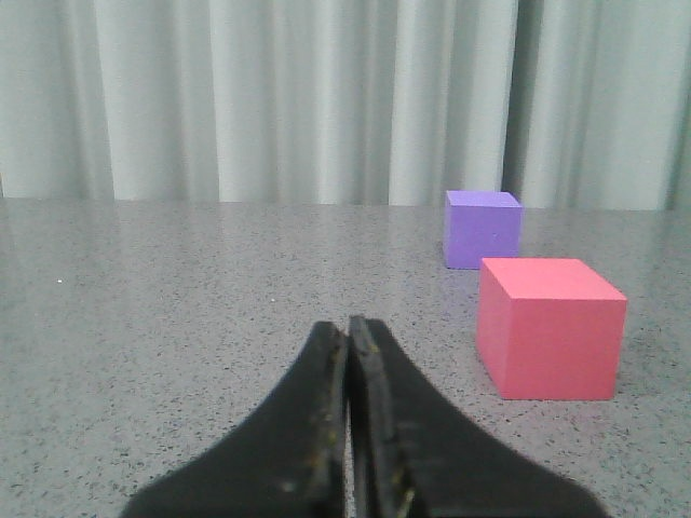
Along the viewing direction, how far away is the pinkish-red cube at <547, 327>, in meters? 0.278 m
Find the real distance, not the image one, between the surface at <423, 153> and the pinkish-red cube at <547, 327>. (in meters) 0.447 m
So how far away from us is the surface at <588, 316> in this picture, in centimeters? 27.6 cm
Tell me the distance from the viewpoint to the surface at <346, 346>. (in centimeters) 11.2 cm
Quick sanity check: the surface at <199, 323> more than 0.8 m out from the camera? no
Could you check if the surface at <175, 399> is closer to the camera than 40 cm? yes
